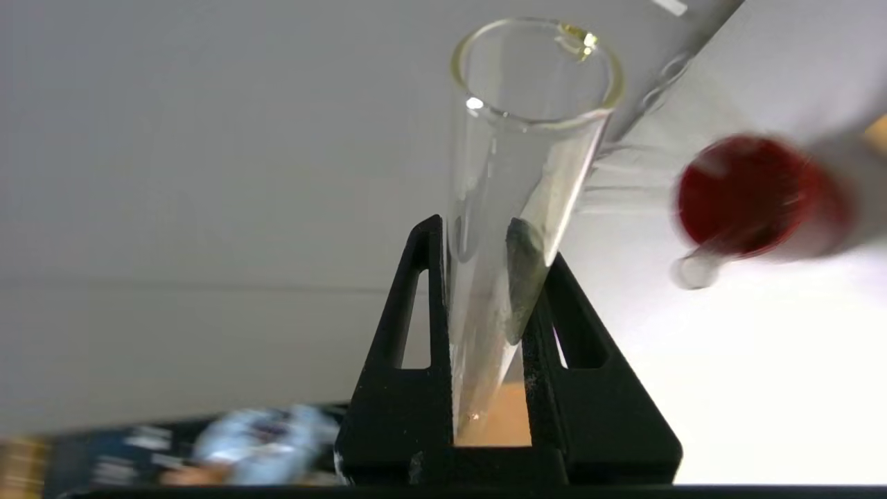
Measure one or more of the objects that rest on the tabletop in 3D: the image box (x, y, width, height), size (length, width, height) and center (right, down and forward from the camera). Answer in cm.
red cup: [676, 134, 176, 126]; [7.6, 7.5, 9.0]; [22.5, -3.1, 30.8] cm

